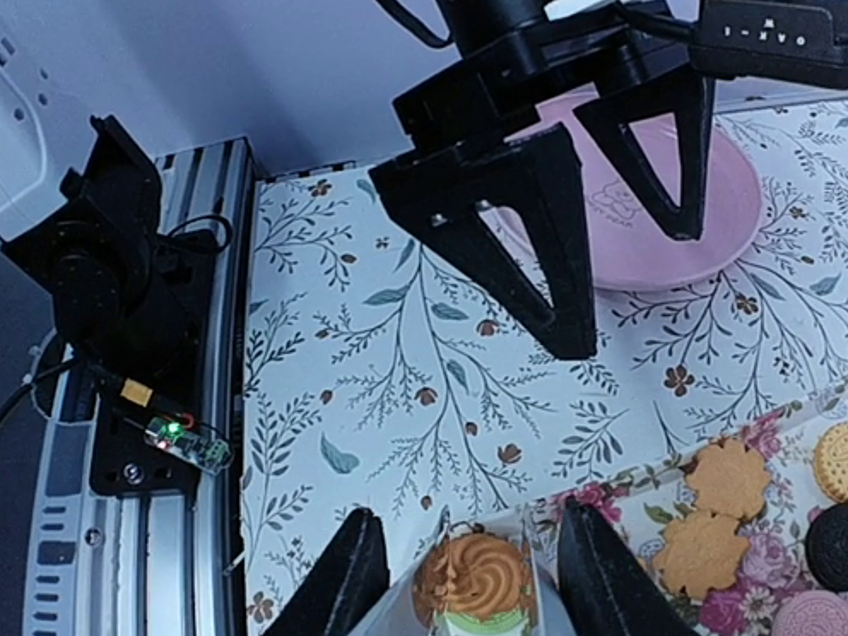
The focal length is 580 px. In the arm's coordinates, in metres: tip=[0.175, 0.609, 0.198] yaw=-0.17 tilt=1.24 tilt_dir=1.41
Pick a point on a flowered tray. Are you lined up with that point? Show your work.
Flowered tray: pixel (640, 500)
Going straight down, the gripper lands at: (496, 634)
Gap right in the picture ≈ 0.074 m
Gap up in the picture ≈ 0.061 m
Picture right, in the arm's axes = (cos(yaw), sin(yaw)) = (cos(-0.17), sin(-0.17)) = (0.986, -0.169)
Picture up, in the arm's axes = (-sin(yaw), cos(yaw)) = (0.169, 0.986)
Move = gap right × picture right + gap up × picture up = 0.074 × (0.986, -0.169) + 0.061 × (0.169, 0.986) = (0.083, 0.048) m
Target = tip + move = (0.175, 0.609) + (0.083, 0.048) = (0.258, 0.657) m
Length of the move = √(0.083² + 0.048²) = 0.096 m
Lined up (within 0.02 m)? 0.096 ≥ 0.02, so no
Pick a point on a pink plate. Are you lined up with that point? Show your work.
Pink plate: pixel (636, 257)
Going straight down, the gripper lands at: (496, 634)
Gap right in the picture ≈ 0.101 m
Gap up in the picture ≈ 0.218 m
Picture right, in the arm's axes = (cos(yaw), sin(yaw)) = (cos(-0.17), sin(-0.17)) = (0.986, -0.169)
Picture up, in the arm's axes = (-sin(yaw), cos(yaw)) = (0.169, 0.986)
Move = gap right × picture right + gap up × picture up = 0.101 × (0.986, -0.169) + 0.218 × (0.169, 0.986) = (0.136, 0.198) m
Target = tip + move = (0.175, 0.609) + (0.136, 0.198) = (0.311, 0.807) m
Length of the move = √(0.136² + 0.198²) = 0.240 m
Lined up (within 0.02 m)? 0.240 ≥ 0.02, so no
